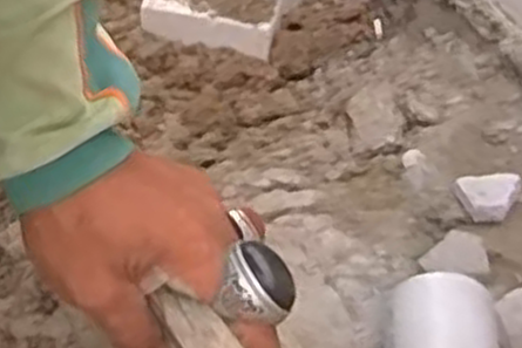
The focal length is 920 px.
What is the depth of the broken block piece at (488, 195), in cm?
96.7
